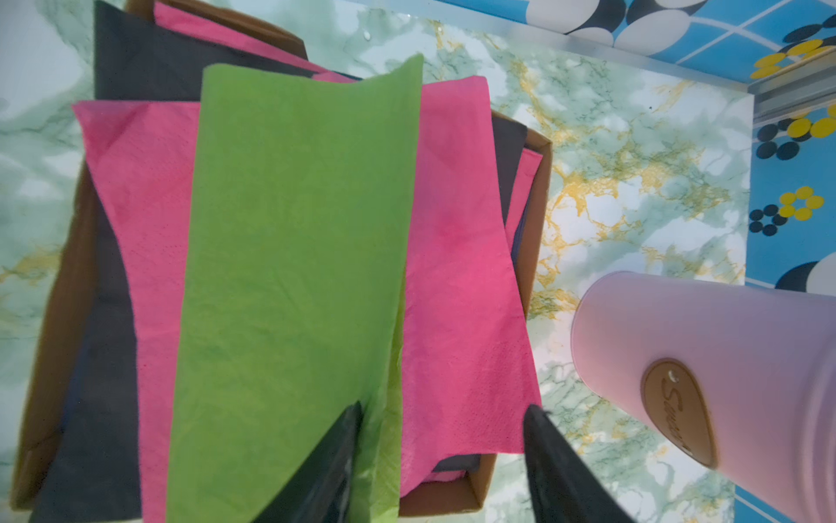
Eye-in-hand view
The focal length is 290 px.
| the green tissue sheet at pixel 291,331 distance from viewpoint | 4.2 in. |
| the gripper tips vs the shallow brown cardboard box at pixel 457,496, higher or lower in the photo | Higher. |
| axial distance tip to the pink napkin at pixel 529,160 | 4.6 in. |
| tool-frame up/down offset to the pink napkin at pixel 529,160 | Up: 2.2 in. |
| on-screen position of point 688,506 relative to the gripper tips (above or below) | Below. |
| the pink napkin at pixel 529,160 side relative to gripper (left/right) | Right. |
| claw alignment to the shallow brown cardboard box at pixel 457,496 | Right: 0.4 in, then down: 4.2 in. |
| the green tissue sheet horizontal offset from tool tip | Left: 2.1 in. |
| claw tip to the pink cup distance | 6.1 in. |
